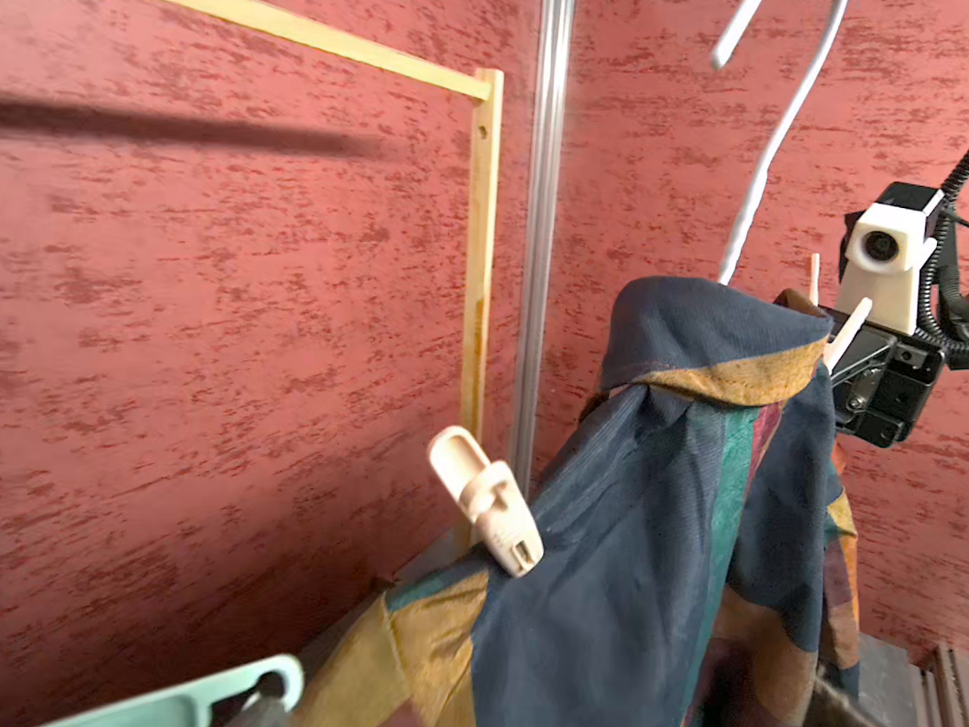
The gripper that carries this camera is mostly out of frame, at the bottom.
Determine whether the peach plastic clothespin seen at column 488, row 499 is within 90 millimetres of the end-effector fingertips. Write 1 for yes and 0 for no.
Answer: 1
